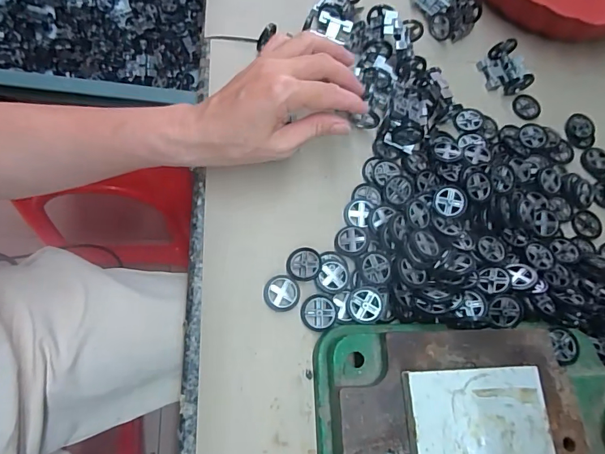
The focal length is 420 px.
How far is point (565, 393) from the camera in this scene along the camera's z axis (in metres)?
0.305

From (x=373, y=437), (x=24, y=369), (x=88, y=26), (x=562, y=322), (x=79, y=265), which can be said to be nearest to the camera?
(x=373, y=437)

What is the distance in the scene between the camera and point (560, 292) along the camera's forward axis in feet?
1.155

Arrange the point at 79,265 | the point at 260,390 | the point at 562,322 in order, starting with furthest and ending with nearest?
the point at 79,265 → the point at 562,322 → the point at 260,390

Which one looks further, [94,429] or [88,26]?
[88,26]

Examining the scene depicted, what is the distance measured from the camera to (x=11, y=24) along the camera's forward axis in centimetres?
59.6

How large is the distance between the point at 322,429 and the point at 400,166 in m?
0.225

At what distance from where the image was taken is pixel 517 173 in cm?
38.8

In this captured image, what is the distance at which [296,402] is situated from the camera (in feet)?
1.012

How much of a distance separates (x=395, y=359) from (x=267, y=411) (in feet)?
0.323

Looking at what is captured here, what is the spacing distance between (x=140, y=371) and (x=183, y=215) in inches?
12.14

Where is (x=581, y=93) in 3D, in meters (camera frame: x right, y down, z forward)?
(0.294, -0.141, 0.459)

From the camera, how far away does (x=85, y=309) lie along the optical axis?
0.415 metres

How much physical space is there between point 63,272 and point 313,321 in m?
0.276

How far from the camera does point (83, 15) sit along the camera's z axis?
608mm

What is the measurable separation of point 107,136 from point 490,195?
0.312m

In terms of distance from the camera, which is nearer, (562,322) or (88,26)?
(562,322)

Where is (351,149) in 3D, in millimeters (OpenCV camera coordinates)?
(43, -69, 378)

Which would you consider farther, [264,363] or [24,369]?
[24,369]

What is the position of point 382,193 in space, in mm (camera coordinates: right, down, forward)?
(69, -29, 370)

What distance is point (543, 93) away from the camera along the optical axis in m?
0.448

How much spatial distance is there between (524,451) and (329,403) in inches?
4.96

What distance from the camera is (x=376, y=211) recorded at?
1.174 feet
